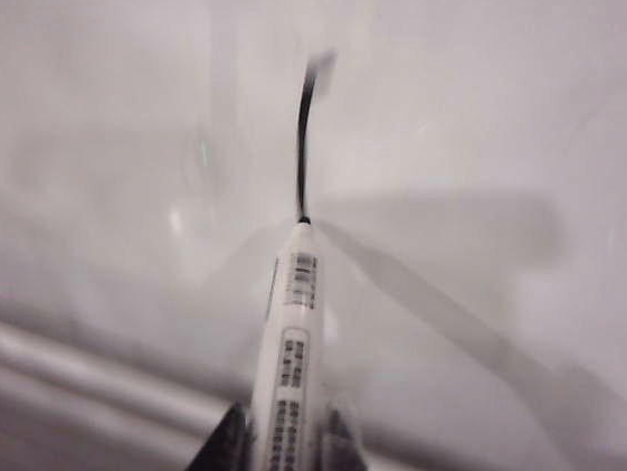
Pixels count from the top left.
Checking point (371, 17) against point (111, 443), the farther from the camera turns out to be point (111, 443).
Checking point (592, 375) against point (45, 135), the farther from the camera turns out to be point (45, 135).
Checking point (136, 254) against point (138, 441), the farther from the camera turns out to be point (138, 441).
The actual distance between point (136, 254) and point (45, 135) is close to 60 millimetres.
